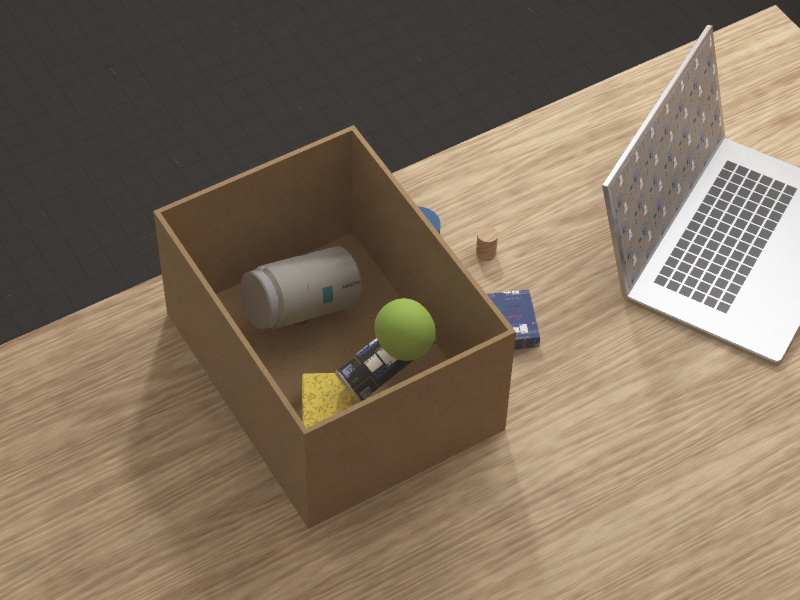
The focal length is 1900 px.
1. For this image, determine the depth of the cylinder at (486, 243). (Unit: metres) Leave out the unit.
2.67
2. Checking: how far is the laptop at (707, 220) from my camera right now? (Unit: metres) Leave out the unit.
2.74
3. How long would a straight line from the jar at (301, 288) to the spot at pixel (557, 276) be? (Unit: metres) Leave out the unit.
0.39
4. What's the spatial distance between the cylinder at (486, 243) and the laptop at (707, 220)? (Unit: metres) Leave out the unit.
0.33
